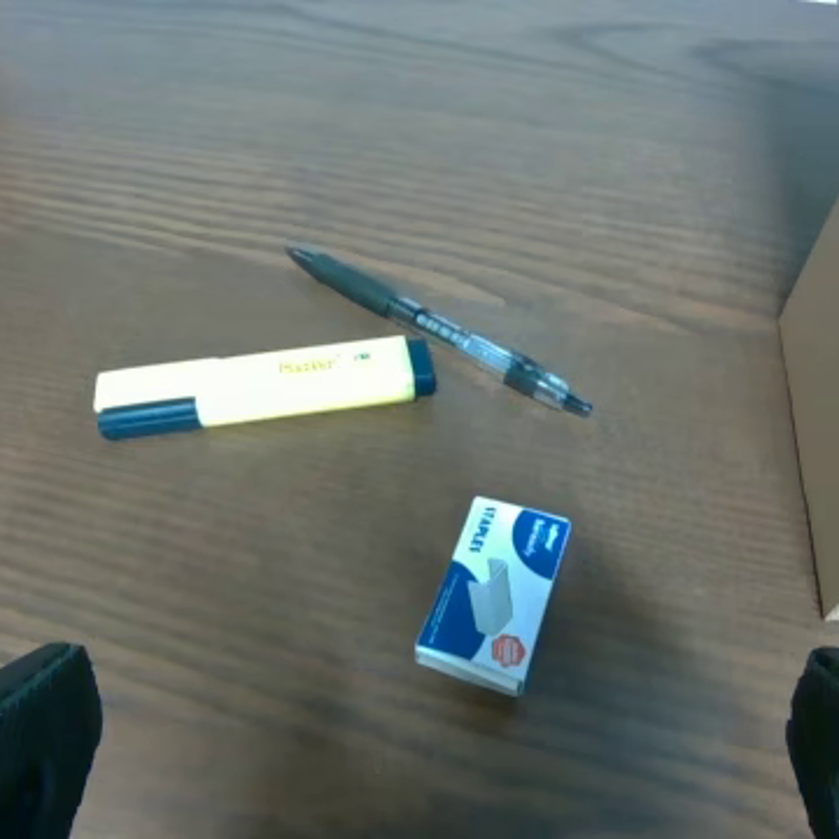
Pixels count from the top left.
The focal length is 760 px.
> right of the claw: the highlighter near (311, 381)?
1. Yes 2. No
2. No
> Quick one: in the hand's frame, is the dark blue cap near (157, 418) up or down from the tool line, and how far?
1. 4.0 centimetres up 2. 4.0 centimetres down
2. 4.0 centimetres down
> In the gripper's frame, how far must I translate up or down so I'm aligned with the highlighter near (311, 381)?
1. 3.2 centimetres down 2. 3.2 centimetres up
1. 3.2 centimetres down
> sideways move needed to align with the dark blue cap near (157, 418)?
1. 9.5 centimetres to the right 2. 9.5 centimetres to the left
2. 9.5 centimetres to the left
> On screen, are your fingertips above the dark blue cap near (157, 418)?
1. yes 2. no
2. no
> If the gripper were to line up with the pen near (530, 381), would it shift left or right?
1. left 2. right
2. right
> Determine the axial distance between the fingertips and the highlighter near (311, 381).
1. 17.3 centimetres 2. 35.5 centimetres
1. 17.3 centimetres
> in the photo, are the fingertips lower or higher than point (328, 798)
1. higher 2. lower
1. higher
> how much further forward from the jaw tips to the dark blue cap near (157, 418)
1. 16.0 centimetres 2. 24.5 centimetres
1. 16.0 centimetres
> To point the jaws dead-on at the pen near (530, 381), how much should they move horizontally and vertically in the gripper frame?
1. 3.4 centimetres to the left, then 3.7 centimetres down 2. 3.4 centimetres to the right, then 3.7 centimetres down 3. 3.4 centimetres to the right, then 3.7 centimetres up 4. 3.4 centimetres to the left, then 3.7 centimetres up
2. 3.4 centimetres to the right, then 3.7 centimetres down
